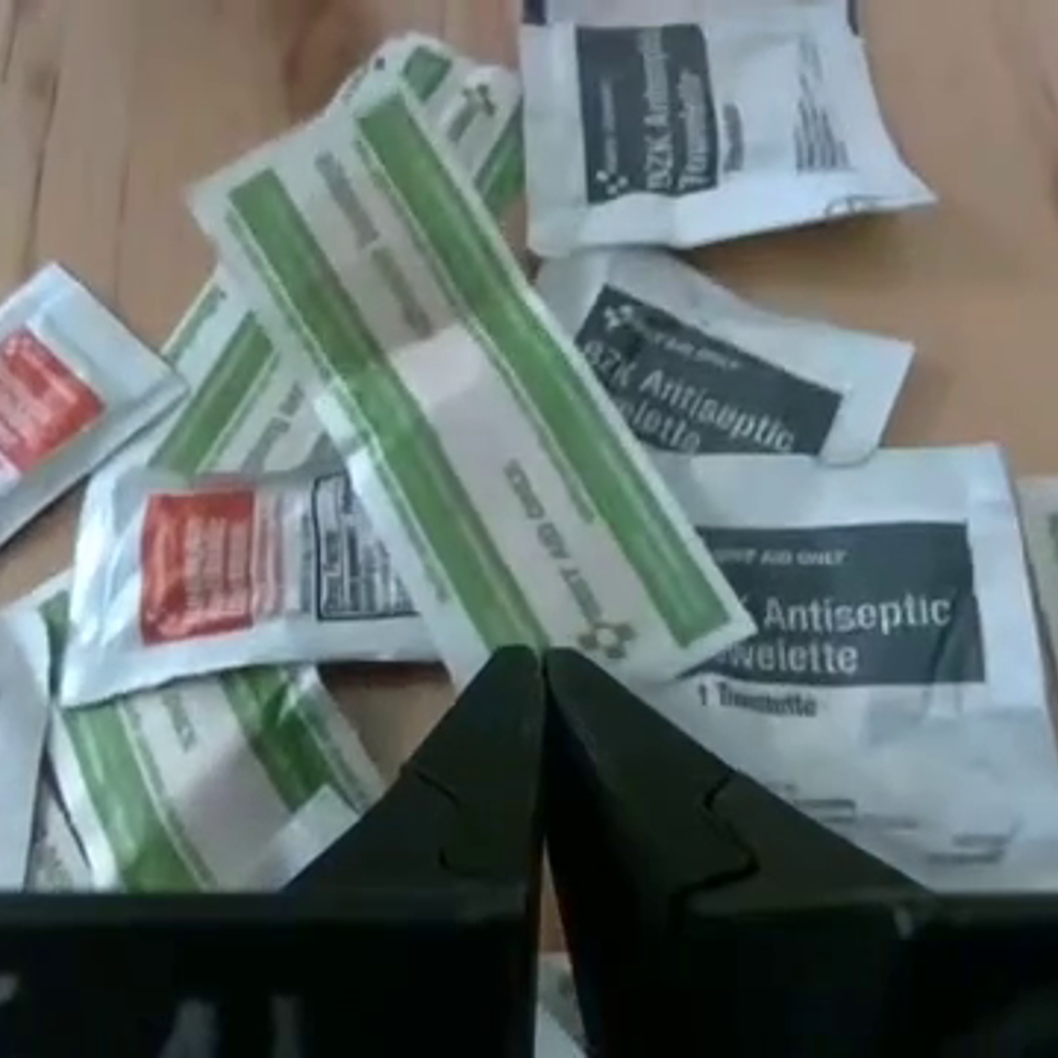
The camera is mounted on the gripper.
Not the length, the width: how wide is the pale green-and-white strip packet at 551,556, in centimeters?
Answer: 3.5
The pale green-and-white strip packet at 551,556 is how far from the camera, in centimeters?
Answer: 11.8
